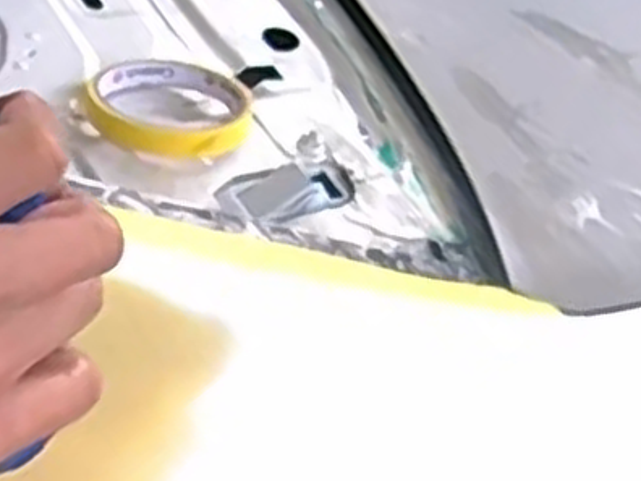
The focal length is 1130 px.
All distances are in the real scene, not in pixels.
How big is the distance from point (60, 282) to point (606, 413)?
15.43 inches

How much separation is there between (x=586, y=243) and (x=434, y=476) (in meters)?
0.197

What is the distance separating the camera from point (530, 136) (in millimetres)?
699

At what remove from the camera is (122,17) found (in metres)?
0.663

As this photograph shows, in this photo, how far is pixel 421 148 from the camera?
657 millimetres

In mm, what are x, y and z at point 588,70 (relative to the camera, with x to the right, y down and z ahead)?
(177, -113, 796)

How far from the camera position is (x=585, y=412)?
1.942 feet

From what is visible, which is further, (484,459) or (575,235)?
(575,235)

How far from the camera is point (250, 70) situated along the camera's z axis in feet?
2.176

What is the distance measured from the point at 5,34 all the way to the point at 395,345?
278 mm

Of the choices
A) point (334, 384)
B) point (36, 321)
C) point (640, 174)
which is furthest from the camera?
point (640, 174)

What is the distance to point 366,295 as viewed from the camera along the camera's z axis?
49.1 centimetres

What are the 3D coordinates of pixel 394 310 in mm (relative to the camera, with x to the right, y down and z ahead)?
(32, 31, 505)

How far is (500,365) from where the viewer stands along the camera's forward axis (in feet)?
1.827

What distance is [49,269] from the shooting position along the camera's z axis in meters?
0.274

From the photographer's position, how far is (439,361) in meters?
0.526

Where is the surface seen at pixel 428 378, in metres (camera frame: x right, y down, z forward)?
(0.048, 0.062, 0.521)

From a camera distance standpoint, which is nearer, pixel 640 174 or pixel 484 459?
pixel 484 459

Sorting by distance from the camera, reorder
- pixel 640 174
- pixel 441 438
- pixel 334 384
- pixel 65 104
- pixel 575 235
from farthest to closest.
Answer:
pixel 640 174 → pixel 575 235 → pixel 65 104 → pixel 441 438 → pixel 334 384

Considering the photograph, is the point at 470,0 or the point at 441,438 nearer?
the point at 441,438

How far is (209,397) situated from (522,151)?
0.327 metres

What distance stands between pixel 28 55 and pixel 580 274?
12.61 inches

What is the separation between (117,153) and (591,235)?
27.6 centimetres
